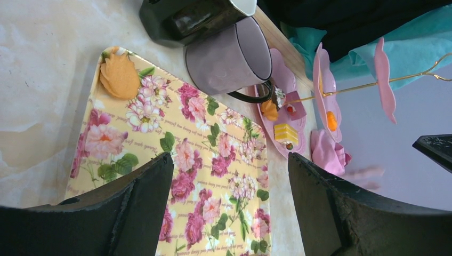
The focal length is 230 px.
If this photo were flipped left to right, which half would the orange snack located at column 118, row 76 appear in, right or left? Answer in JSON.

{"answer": "right"}

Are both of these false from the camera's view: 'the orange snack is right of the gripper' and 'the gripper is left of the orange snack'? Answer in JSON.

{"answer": "yes"}

